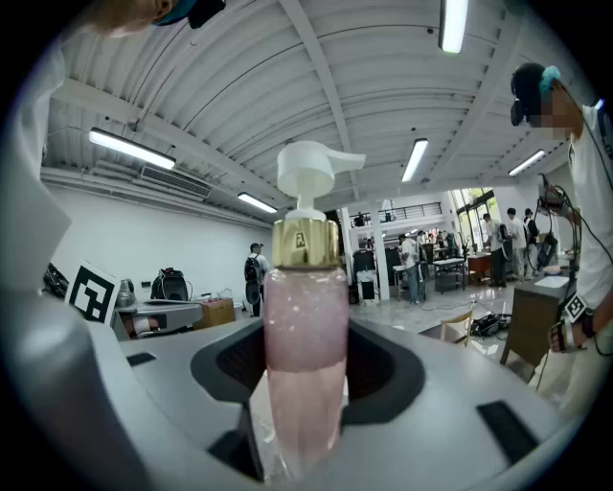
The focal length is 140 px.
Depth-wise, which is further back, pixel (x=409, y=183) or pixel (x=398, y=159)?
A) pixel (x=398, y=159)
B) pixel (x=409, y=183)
B
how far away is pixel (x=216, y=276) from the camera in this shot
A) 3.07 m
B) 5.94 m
A
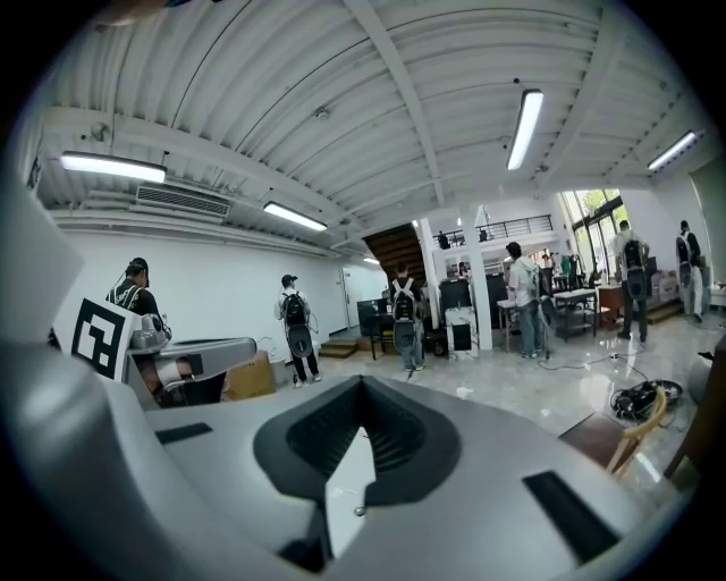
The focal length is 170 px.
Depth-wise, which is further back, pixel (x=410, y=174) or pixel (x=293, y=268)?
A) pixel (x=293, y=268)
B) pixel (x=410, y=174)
A
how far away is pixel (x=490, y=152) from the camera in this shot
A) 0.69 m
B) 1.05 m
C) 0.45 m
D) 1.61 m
D
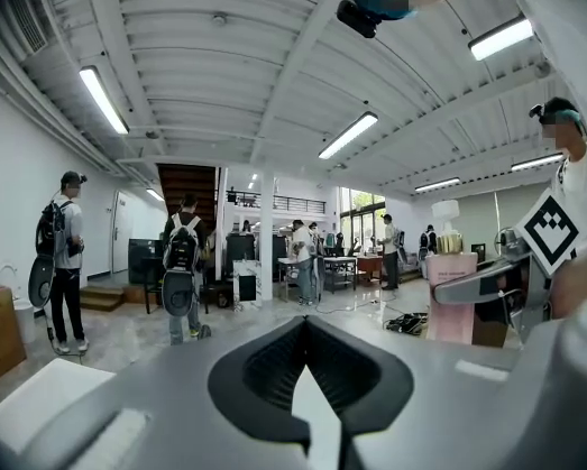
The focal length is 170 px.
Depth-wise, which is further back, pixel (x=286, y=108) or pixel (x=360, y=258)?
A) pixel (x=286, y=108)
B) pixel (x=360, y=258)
B
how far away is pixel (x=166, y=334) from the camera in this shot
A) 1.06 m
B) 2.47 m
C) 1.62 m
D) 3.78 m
C
